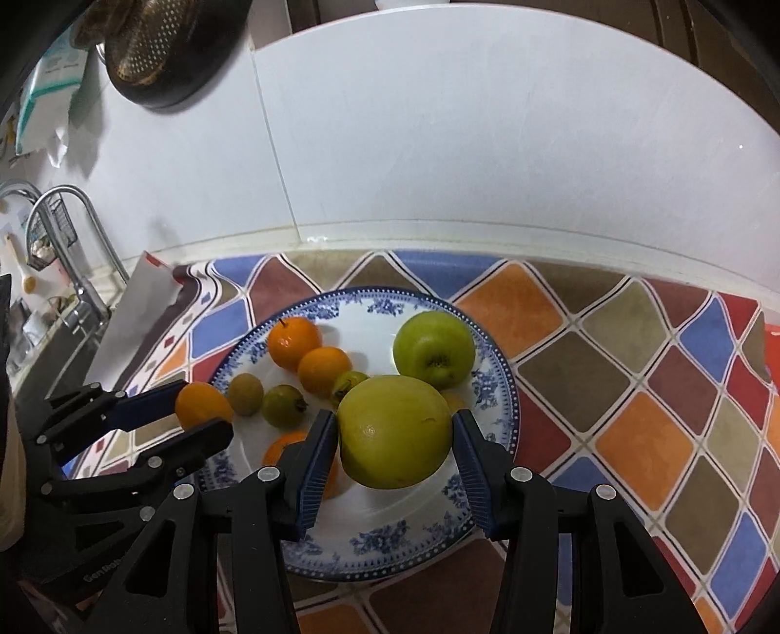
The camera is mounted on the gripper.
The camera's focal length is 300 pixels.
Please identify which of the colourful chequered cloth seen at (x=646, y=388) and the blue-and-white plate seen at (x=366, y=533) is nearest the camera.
The blue-and-white plate is closest.

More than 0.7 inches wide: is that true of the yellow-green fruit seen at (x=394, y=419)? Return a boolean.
True

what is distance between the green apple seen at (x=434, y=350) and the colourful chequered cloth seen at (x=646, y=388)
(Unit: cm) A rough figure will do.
I'd say 17 centimetres.

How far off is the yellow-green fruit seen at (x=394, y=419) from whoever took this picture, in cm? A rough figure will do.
The depth is 11 centimetres.

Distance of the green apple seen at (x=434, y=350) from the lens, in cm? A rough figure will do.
Depth: 16 centimetres.

